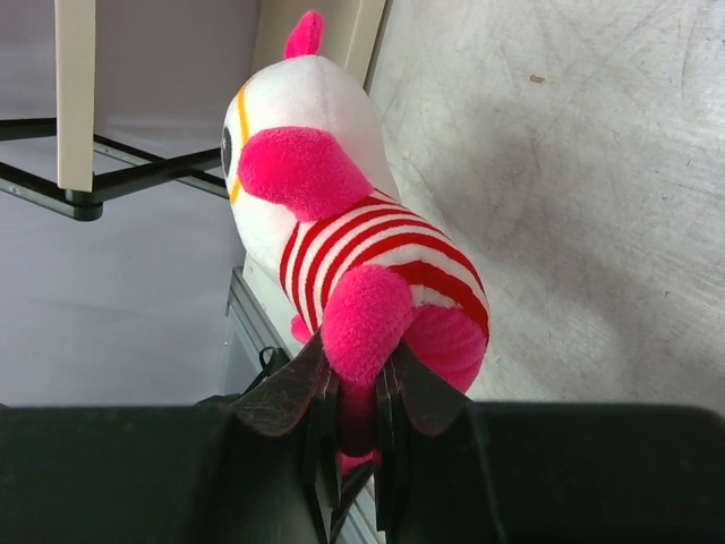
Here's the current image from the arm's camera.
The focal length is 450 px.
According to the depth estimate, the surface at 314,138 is 14.5 cm from the camera.
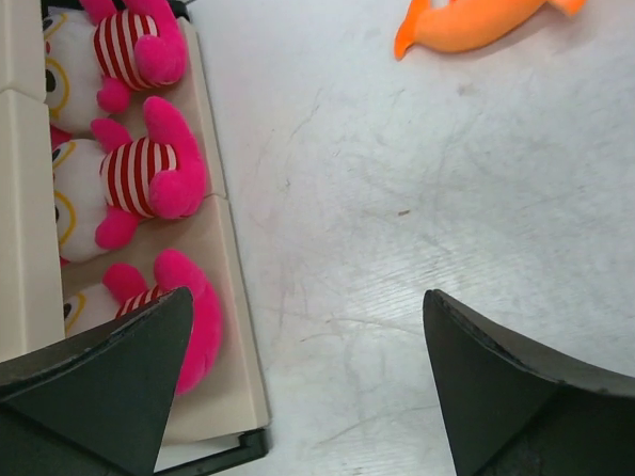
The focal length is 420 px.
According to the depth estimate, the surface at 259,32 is 48.7 cm from the camera.
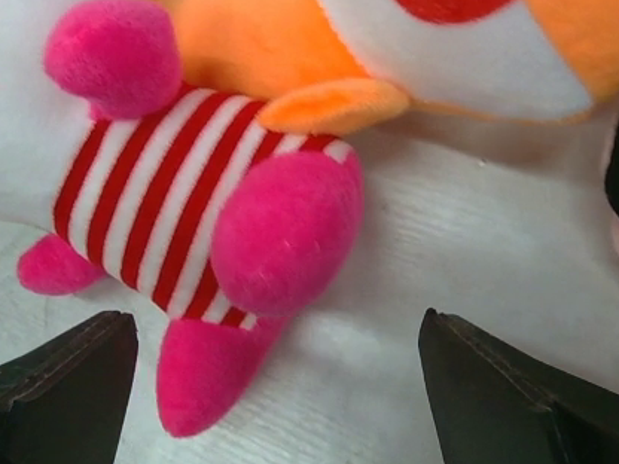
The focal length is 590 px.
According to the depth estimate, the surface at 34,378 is 9.4 cm from the camera.
